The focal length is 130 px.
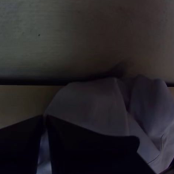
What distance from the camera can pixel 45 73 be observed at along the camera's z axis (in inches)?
5.68

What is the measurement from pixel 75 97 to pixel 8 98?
7.2 centimetres

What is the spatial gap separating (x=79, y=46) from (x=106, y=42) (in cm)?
2.8

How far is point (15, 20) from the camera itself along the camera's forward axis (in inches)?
2.92

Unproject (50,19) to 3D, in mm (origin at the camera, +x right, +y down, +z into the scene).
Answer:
(-24, -51, 84)

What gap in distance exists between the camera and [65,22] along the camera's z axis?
91 millimetres

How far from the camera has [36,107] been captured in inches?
5.04

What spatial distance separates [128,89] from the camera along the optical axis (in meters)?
0.162

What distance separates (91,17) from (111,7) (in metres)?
0.018

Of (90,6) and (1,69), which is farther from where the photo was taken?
(1,69)

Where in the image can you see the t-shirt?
(93, 104)

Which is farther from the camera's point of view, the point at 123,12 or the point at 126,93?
the point at 126,93

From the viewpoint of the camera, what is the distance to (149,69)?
19.2 centimetres

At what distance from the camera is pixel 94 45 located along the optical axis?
0.123 meters

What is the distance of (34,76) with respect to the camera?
14.3cm

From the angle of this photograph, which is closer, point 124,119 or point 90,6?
point 90,6

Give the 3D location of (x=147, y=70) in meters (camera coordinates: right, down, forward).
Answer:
(0.102, -0.025, 0.193)

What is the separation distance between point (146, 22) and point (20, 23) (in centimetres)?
11.4
